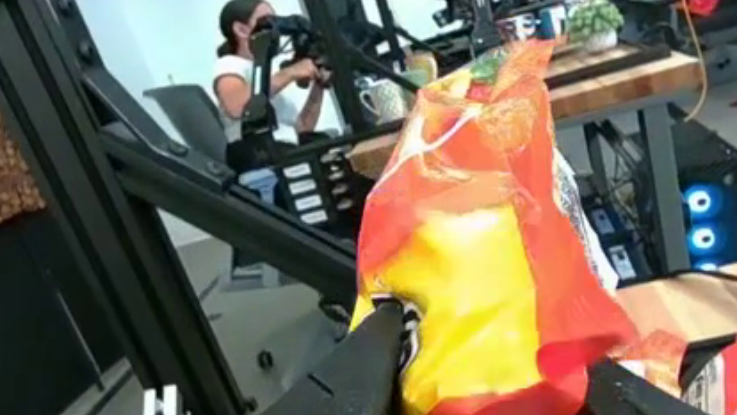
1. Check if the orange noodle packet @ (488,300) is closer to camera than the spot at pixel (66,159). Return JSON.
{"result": true}
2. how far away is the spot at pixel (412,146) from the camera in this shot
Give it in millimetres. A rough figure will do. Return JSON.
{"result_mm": 107}
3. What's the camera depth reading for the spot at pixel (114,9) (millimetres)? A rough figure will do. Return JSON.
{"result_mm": 3281}
